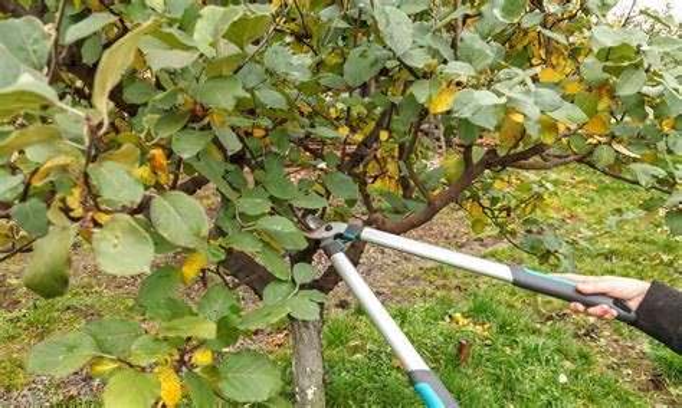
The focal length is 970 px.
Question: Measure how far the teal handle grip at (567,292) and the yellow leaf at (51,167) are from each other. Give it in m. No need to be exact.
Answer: ~0.93 m

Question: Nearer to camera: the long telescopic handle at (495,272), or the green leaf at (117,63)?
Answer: The green leaf.

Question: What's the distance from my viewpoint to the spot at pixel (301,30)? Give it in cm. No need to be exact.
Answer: Its depth is about 172 cm.

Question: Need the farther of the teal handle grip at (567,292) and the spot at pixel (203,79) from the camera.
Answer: The teal handle grip at (567,292) is the more distant one.

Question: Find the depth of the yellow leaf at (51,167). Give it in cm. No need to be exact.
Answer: Roughly 101 cm from the viewpoint.

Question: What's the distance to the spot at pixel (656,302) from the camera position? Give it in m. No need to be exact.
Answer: Depth: 1.70 m.

